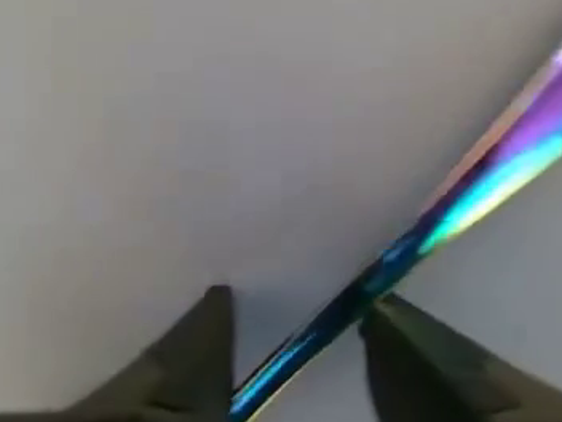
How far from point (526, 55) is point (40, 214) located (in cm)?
9.8

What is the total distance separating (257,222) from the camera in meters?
0.10

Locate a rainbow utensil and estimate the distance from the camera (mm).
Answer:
(495,187), 101 mm

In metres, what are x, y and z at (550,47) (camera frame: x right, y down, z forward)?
(0.049, -0.030, 0.098)

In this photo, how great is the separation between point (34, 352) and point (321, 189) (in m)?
0.07

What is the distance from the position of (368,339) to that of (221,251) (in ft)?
0.12

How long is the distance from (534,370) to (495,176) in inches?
1.67

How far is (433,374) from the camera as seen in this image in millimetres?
76

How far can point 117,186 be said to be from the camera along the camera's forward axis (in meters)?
0.10

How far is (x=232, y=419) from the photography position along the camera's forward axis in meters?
0.11

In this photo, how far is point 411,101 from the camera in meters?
0.10

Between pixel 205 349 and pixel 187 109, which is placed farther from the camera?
pixel 187 109

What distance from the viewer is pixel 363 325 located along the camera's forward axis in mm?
108

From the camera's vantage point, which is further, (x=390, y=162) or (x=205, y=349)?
(x=390, y=162)

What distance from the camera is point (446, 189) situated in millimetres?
103

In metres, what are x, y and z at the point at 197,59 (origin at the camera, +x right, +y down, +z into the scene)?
(-0.016, -0.028, 0.097)

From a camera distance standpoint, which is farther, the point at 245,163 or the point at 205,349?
the point at 245,163

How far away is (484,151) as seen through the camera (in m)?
0.10
